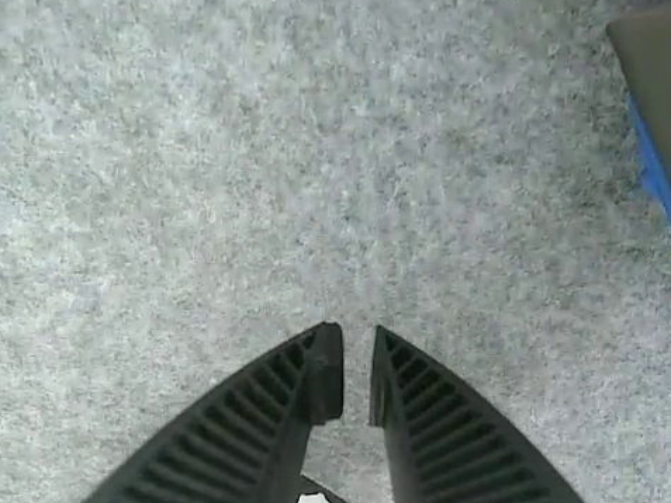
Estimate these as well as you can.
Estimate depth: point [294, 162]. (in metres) The camera is 0.219 m from point [294, 162].
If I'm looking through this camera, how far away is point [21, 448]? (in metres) Estimated at 0.278 m.
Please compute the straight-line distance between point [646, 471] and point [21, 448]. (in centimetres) Somewhere around 26.0 cm.
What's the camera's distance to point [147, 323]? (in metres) I'd say 0.249 m.
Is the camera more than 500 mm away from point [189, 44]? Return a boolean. false
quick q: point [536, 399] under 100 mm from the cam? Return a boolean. false
